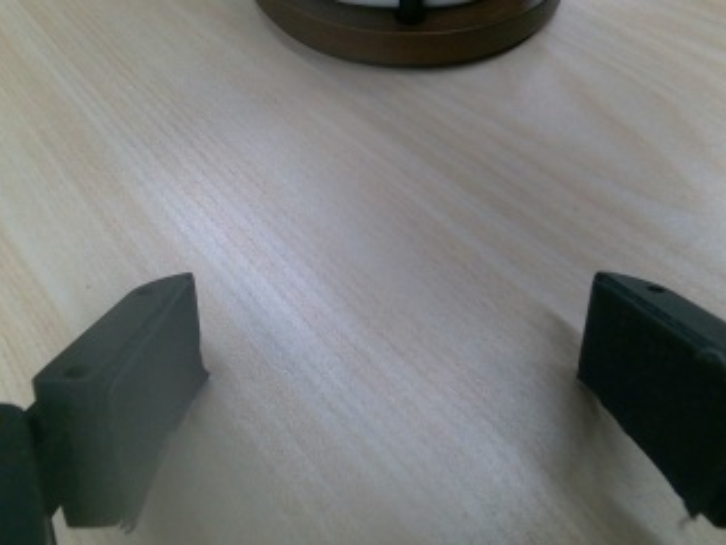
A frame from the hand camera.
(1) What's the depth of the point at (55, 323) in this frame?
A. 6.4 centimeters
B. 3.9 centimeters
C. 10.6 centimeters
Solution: C.
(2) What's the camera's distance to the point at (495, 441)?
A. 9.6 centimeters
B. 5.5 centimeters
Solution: A.
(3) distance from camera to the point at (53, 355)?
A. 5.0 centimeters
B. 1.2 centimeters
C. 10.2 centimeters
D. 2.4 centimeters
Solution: C.
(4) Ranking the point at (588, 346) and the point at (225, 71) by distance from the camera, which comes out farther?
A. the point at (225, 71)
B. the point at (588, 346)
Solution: A.
